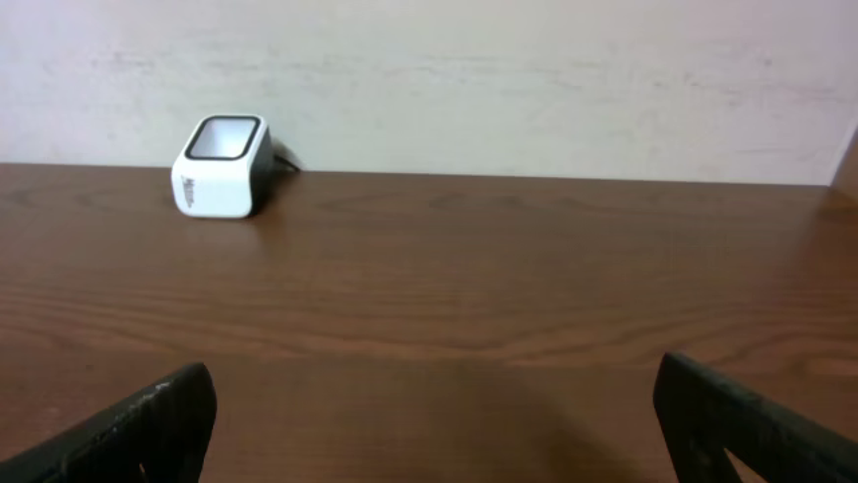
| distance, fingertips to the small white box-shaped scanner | 444 mm |
